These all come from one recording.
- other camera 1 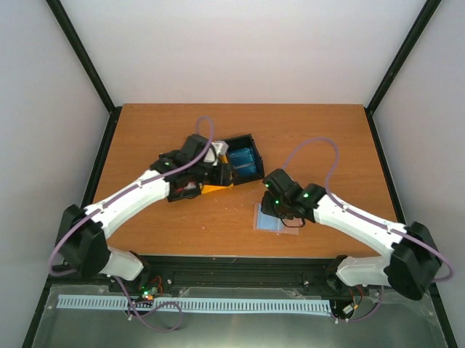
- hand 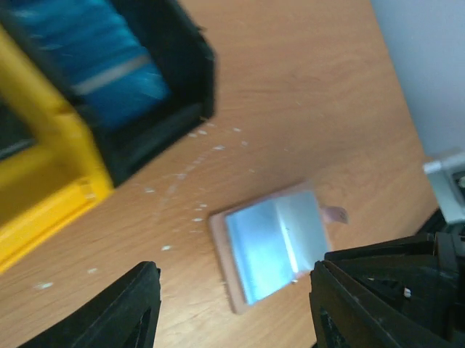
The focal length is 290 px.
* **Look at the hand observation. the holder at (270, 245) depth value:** 312 millimetres
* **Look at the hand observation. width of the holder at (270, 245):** 100 millimetres
